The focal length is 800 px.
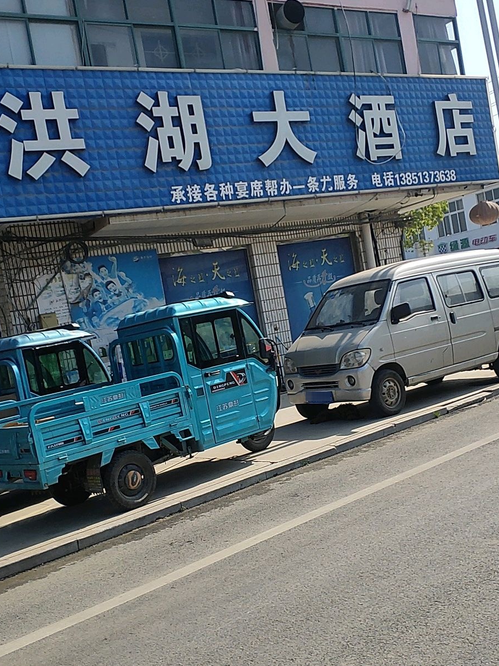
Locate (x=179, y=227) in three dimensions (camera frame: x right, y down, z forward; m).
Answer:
(-1.39, -2.10, 16.09)

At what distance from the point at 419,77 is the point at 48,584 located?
1522 centimetres

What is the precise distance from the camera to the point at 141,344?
9874 millimetres

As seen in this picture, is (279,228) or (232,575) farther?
(279,228)

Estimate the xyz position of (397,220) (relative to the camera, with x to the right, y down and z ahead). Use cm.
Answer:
(375, -284, 2046)

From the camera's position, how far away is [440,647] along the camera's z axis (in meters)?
3.98

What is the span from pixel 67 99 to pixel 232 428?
23.7 feet

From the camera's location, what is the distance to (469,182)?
18708 mm

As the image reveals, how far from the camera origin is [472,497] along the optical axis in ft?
22.0

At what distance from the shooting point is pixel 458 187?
18.7 m

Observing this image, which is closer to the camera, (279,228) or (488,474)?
(488,474)

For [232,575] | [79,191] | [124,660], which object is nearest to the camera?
[124,660]

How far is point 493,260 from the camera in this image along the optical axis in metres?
13.7

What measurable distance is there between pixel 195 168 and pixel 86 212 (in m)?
2.38

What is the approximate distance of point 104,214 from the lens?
1390 cm

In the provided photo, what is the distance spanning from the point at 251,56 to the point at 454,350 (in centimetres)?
822

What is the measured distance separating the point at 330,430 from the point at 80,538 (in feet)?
15.8

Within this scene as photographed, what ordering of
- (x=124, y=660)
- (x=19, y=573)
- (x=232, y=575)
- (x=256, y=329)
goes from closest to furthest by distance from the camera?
1. (x=124, y=660)
2. (x=232, y=575)
3. (x=19, y=573)
4. (x=256, y=329)

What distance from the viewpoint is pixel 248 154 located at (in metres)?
15.6

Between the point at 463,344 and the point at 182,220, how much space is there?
573cm

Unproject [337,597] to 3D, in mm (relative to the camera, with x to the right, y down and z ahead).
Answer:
(543, 1622, 4901)

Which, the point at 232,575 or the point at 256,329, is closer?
the point at 232,575

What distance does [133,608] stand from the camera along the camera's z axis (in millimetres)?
5425
